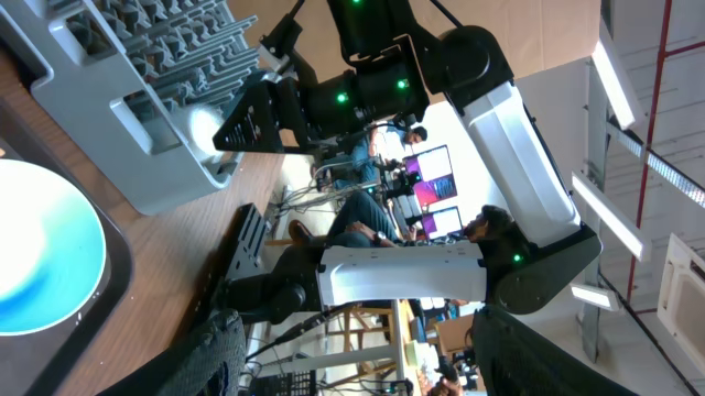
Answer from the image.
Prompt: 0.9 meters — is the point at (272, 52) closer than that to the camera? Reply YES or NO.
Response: YES

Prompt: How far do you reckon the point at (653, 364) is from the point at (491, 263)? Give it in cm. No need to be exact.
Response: 481 centimeters

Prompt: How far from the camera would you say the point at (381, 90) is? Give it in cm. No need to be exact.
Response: 33 centimeters

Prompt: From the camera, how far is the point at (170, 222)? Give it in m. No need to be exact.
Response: 0.45 meters

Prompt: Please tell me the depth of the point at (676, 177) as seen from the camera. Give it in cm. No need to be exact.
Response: 338 centimeters

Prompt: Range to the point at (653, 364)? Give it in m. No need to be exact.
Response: 3.75 meters

